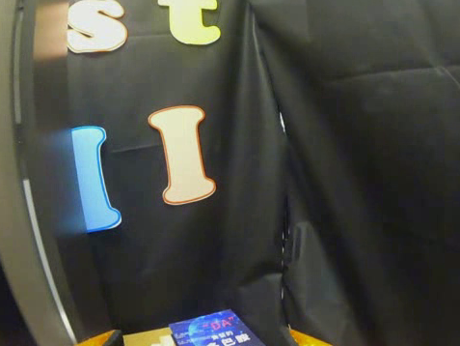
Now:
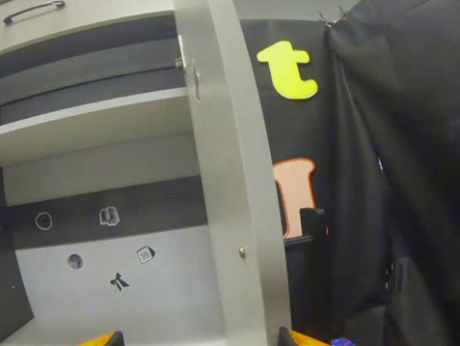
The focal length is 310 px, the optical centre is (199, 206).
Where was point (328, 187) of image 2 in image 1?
[220, 139]
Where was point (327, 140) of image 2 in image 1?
[224, 90]
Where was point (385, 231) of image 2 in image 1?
[281, 192]
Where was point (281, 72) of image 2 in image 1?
[181, 16]
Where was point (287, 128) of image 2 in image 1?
[179, 73]
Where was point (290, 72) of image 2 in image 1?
[193, 17]
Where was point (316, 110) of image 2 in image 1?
[216, 58]
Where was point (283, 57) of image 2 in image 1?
[187, 2]
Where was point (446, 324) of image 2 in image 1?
[351, 298]
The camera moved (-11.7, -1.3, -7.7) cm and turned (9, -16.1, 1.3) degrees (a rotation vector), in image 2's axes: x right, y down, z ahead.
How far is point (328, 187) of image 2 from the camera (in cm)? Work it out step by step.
Same point in image 1: (220, 139)
Lens distortion: too large to triangulate
Depth by eye ≈ 97.4 cm
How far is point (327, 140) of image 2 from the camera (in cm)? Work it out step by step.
Same point in image 1: (224, 90)
Lens distortion: too large to triangulate
Depth by eye ≈ 97.8 cm
